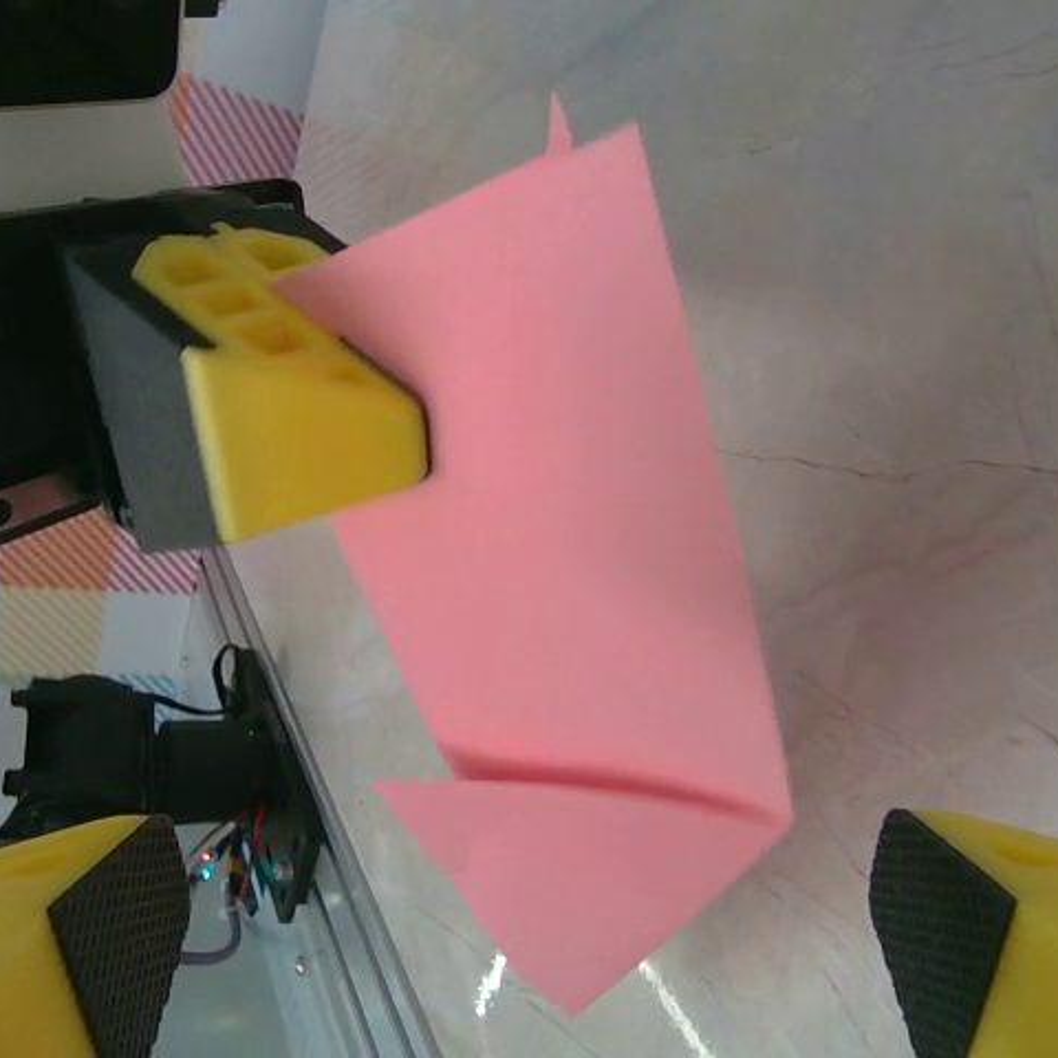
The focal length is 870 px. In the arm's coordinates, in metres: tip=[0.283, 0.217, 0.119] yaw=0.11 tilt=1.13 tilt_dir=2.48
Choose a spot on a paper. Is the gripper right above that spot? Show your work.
Paper: pixel (569, 552)
Spot straight below the gripper: (1055, 802)
Error right in the picture ≈ -0.024 m
Error up in the picture ≈ 0.040 m
Picture right, in the arm's axes = (cos(yaw), sin(yaw)) = (cos(0.11), sin(0.11)) = (0.994, 0.110)
Picture up, in the arm's axes = (-sin(yaw), cos(yaw)) = (-0.110, 0.994)
Move = error right × picture right + error up × picture up = -0.024 × (0.994, 0.110) + 0.040 × (-0.110, 0.994) = (-0.028, 0.037) m
New position = tip + move = (0.283, 0.217) + (-0.028, 0.037) = (0.255, 0.254) m
Distance to move = √((-0.028)² + 0.037²) = 0.046 m
Lined up (within 0.02 m)? 0.046 ≥ 0.02, so no
